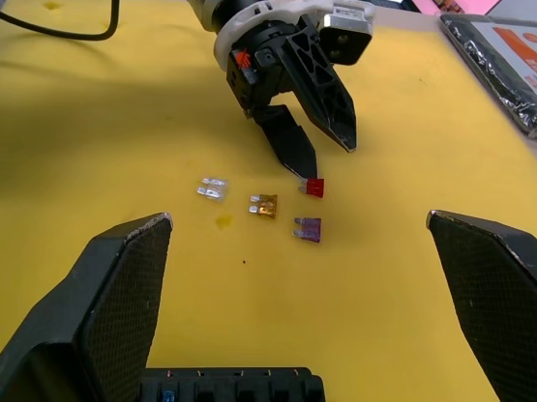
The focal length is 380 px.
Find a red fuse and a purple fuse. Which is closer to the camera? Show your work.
Red fuse: pixel (313, 186), depth ≈ 27.6 cm
Purple fuse: pixel (309, 232), depth ≈ 25.1 cm
Depths: 25.1 < 27.6
Closer: purple fuse
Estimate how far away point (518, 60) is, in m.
0.512
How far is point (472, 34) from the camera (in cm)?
54.9
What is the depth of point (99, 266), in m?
0.069
